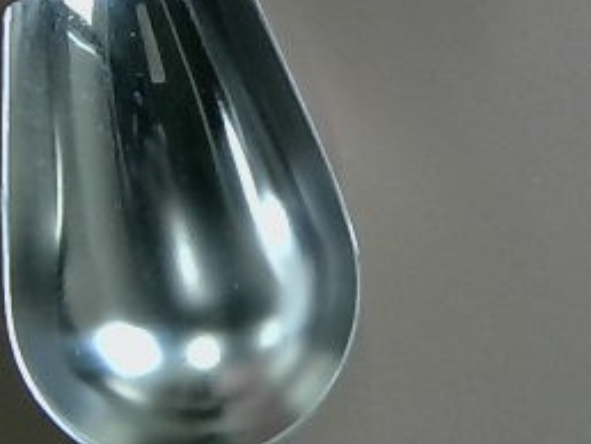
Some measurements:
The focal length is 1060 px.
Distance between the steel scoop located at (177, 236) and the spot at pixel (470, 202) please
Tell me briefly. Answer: Estimated: 93 millimeters.
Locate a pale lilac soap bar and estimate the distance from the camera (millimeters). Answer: I don't see the pale lilac soap bar anywhere in the frame.
